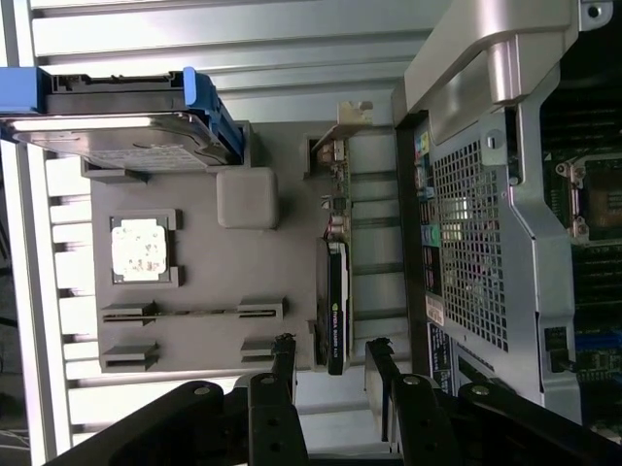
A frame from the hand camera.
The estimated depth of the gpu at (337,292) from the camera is 249 millimetres.
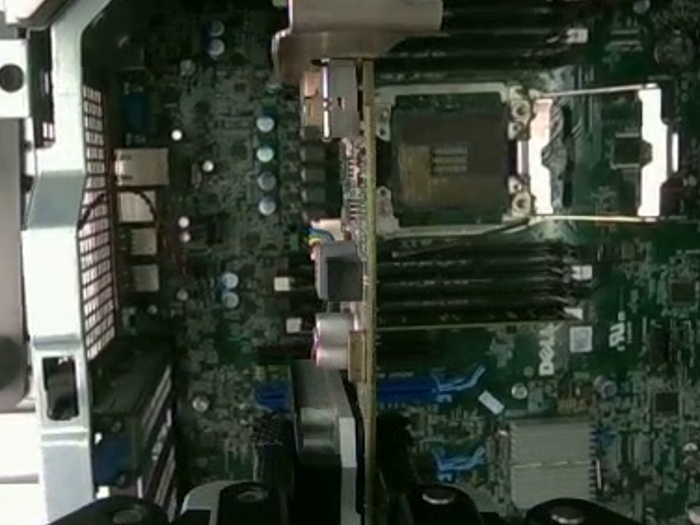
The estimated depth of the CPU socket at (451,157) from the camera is 370 millimetres.
